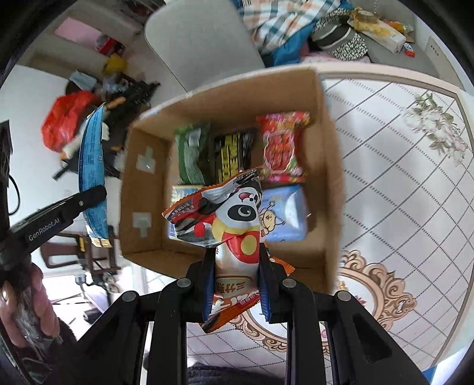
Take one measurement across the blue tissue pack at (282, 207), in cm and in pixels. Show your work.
Physical size ≈ 7.2 cm
Opposite edges: (279, 186), (287, 241)
Size in pixels = √((287 − 279)² + (241 − 186)²) = 56 px
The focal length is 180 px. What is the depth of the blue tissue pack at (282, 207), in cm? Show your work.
Depth = focal length × physical size ÷ size in pixels = 180 × 7.2 ÷ 56 = 23.1 cm
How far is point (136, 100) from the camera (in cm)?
141.7
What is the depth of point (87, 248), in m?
1.326
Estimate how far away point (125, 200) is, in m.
0.294
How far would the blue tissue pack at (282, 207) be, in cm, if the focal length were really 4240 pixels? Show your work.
Depth = focal length × physical size ÷ size in pixels = 4240 × 7.2 ÷ 56 = 545.1 cm
